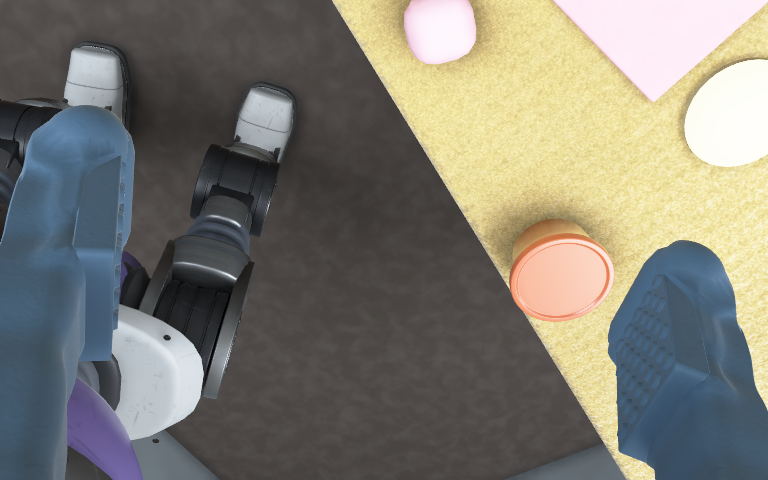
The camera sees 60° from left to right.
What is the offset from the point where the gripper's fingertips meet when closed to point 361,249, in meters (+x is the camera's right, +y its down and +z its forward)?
(-0.054, 0.023, 1.413)

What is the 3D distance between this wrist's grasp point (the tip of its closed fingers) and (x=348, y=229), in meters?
1.387

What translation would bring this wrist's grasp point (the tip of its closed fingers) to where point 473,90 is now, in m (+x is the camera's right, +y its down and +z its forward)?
(0.076, -0.129, 0.445)

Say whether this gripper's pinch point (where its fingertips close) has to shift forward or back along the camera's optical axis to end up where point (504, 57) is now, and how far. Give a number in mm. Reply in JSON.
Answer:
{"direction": "forward", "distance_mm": 429}

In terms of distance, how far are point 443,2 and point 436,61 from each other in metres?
0.045

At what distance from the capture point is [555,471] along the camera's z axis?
6.251 ft

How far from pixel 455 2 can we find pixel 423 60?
0.050 metres

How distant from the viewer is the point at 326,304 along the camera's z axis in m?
1.634

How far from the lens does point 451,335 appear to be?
168.5 centimetres

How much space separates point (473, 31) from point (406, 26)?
52 mm

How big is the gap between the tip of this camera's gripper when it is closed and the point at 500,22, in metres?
0.461

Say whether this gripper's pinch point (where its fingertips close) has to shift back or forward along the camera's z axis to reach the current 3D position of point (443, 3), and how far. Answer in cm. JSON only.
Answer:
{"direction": "forward", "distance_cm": 36.9}

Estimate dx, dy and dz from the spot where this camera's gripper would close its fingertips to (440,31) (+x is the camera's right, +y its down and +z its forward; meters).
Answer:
(0.042, -0.158, 0.374)

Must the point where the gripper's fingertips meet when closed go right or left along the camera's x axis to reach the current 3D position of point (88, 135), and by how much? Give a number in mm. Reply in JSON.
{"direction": "left", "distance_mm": 51}

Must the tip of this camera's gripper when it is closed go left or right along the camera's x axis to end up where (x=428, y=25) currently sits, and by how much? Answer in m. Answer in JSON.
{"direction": "right", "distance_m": 0.032}

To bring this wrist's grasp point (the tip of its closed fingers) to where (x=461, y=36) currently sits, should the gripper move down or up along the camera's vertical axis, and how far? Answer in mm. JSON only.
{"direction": "up", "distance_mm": 156}

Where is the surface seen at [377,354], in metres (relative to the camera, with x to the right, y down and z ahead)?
(-0.017, 0.295, 1.719)

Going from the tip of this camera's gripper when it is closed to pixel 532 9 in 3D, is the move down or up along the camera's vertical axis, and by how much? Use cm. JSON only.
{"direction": "up", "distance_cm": 18.7}

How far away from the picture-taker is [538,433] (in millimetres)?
1872

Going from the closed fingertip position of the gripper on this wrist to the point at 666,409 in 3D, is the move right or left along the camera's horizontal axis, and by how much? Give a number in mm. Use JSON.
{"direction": "right", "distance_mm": 44}
